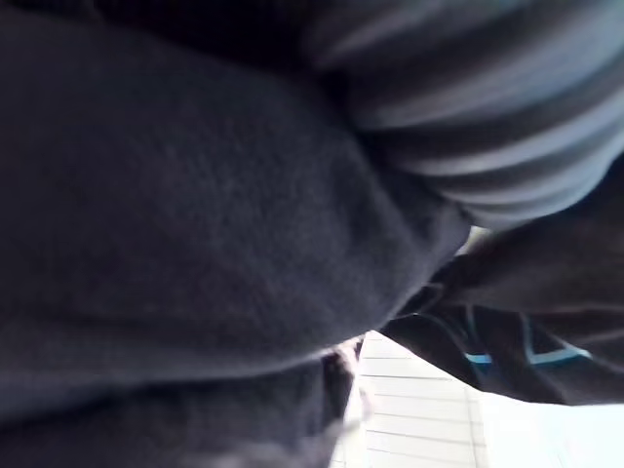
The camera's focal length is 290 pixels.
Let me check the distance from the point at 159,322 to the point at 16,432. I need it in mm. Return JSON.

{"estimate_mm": 24}

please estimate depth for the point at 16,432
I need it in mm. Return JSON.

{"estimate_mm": 43}

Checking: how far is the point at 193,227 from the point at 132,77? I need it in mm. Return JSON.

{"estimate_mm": 27}

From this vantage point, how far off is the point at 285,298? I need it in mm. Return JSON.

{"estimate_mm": 66}

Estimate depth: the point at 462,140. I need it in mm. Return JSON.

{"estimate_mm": 69}

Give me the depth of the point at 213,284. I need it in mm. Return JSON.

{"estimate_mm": 58}

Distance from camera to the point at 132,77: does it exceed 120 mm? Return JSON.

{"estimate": false}

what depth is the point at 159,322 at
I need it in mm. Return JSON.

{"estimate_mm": 53}

